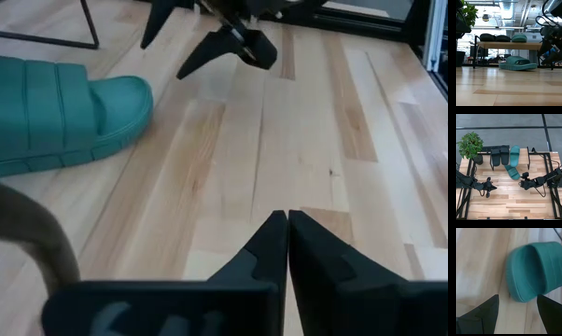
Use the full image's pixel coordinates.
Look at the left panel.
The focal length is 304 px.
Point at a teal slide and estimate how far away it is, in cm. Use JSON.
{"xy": [50, 111], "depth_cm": 24.2}
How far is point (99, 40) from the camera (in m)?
0.443
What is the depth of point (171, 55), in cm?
44.0
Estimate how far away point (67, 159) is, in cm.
26.5
